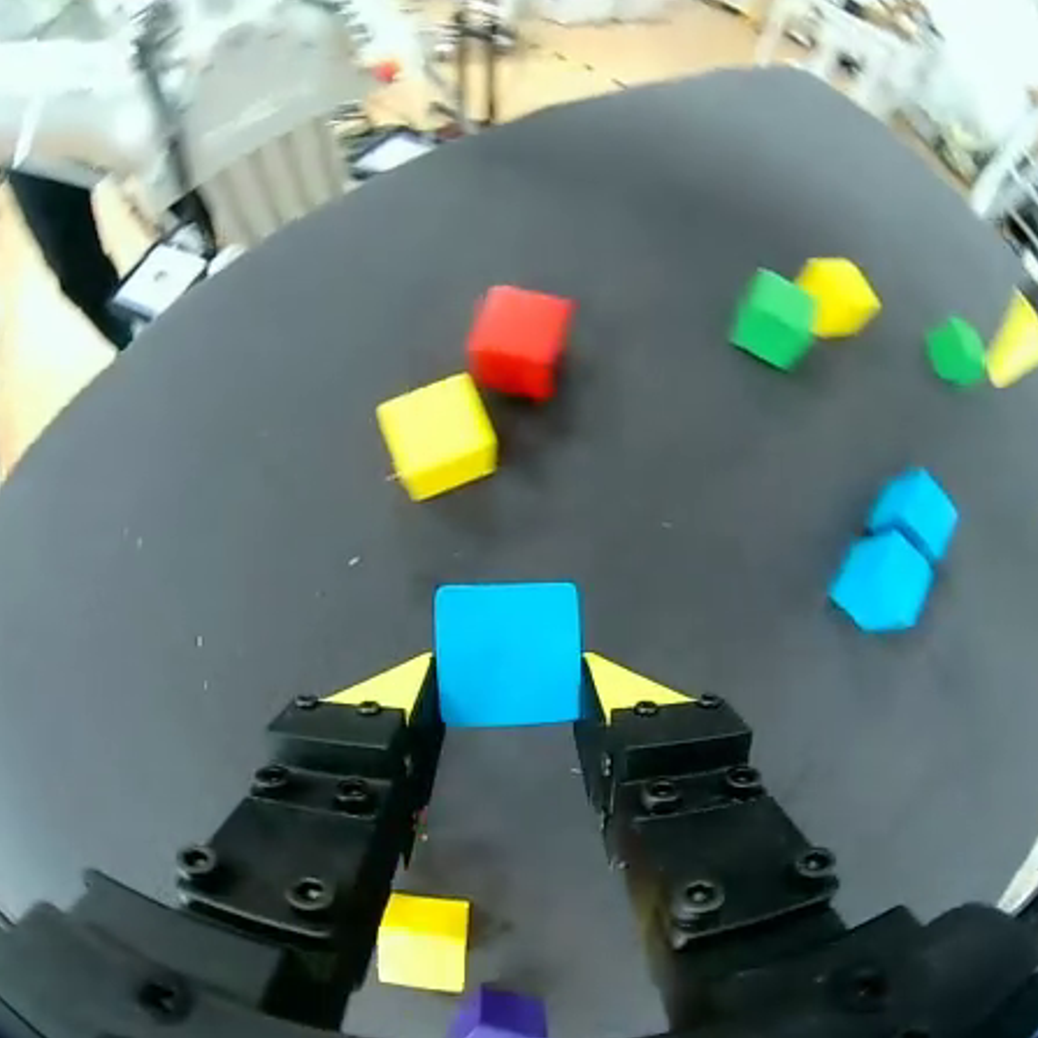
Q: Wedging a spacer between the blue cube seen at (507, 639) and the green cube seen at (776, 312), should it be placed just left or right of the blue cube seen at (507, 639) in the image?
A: right
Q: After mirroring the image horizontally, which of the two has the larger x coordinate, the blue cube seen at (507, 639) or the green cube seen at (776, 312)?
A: the blue cube
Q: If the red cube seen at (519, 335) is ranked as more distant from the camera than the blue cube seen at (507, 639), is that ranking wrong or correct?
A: correct
